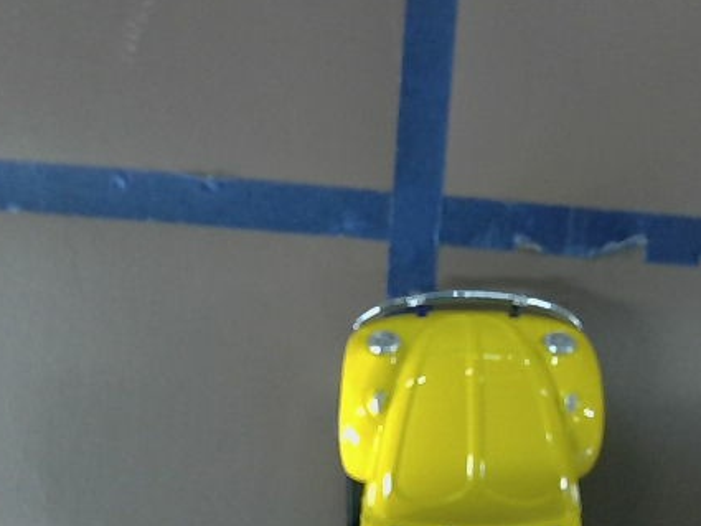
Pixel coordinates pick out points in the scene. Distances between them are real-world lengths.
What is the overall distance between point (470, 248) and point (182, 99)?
6.4 centimetres

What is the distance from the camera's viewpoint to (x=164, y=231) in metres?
0.155

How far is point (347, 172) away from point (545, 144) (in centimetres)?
4.0

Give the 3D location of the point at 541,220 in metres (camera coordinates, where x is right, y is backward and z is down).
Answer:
(0.038, -0.151, -0.009)

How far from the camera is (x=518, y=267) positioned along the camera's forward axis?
0.500ft

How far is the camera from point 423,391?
0.127m

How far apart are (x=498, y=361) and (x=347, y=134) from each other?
0.055 metres

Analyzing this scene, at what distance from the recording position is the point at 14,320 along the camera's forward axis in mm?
158

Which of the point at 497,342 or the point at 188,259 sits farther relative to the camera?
the point at 188,259

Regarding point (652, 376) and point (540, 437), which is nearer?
point (540, 437)

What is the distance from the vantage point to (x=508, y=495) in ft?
0.401

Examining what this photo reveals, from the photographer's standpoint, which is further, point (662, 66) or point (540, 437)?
point (662, 66)

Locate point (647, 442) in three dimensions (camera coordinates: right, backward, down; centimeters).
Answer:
(6.1, -15.3, 3.7)

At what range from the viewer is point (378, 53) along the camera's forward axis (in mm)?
151

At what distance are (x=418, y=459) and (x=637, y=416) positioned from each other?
0.056 meters

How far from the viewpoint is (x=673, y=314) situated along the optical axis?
0.151 meters

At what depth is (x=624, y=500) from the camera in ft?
0.505

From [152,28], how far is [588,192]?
91 millimetres

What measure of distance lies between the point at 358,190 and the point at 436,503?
0.063m

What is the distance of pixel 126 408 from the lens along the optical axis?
158 mm

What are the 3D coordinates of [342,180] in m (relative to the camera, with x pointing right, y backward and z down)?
(-0.002, -0.153, -0.016)
